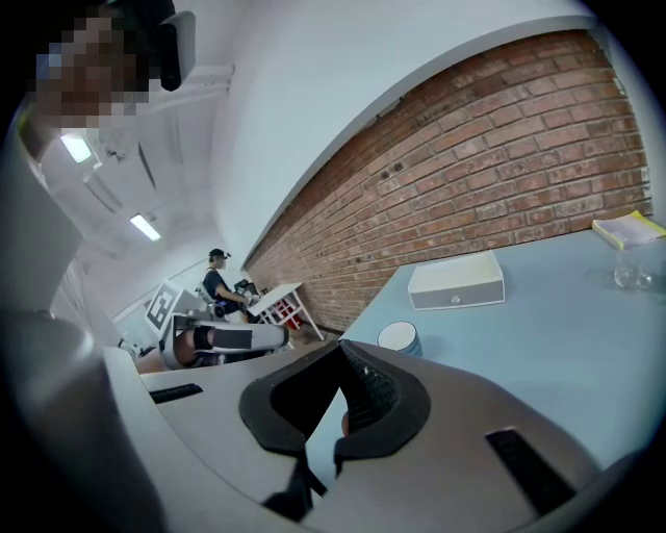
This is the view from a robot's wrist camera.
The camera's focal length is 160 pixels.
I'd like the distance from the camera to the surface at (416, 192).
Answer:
0.57 metres, roughly.
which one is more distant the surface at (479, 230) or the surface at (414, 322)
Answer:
the surface at (479, 230)
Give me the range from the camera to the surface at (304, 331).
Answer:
Close to 2.15 metres.
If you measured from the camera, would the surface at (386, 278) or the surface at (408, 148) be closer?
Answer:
The surface at (408, 148) sits closer.
